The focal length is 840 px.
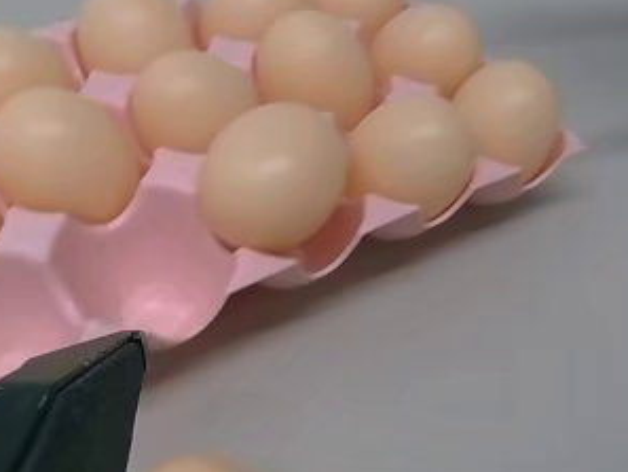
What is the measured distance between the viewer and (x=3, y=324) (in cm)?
22.7

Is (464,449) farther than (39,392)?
Yes

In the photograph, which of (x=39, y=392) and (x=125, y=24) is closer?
(x=39, y=392)

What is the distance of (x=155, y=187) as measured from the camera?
24.3cm

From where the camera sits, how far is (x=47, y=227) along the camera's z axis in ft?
0.753

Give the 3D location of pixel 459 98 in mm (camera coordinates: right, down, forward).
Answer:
(50, -46, 287)

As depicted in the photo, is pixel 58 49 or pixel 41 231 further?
pixel 58 49

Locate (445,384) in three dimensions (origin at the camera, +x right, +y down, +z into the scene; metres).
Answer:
(0.039, 0.044, 0.244)

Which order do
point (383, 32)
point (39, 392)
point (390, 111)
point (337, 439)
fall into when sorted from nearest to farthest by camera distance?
point (39, 392) → point (337, 439) → point (390, 111) → point (383, 32)

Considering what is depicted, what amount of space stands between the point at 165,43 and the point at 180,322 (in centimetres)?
10.7

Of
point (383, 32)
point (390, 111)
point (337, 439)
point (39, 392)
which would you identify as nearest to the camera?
point (39, 392)

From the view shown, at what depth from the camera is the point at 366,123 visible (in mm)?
262

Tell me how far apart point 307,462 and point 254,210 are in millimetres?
70

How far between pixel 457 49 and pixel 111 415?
24.0 centimetres

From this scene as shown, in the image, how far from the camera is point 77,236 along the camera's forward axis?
23.5 cm

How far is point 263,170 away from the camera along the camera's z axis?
0.232 meters

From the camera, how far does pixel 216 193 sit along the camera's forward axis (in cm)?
23.7

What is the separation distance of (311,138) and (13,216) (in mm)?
85

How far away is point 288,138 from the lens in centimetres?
23.7

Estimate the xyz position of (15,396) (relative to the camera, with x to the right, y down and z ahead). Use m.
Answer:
(-0.027, 0.015, 0.075)

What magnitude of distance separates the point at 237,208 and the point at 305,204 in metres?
0.019

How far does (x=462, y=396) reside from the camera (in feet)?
0.793

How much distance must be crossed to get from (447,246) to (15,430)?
0.228 meters
